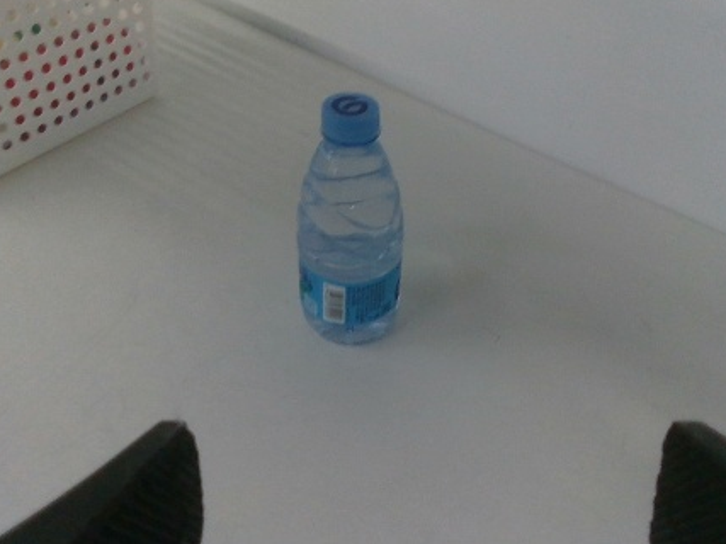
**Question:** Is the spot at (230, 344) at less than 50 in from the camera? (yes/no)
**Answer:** Yes.

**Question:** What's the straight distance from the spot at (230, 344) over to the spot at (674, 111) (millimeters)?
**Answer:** 375 mm.

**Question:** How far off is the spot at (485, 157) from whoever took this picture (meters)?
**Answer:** 0.67 m.

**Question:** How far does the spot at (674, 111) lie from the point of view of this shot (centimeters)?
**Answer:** 58 cm.

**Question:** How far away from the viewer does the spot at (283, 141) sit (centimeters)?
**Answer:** 67 cm.

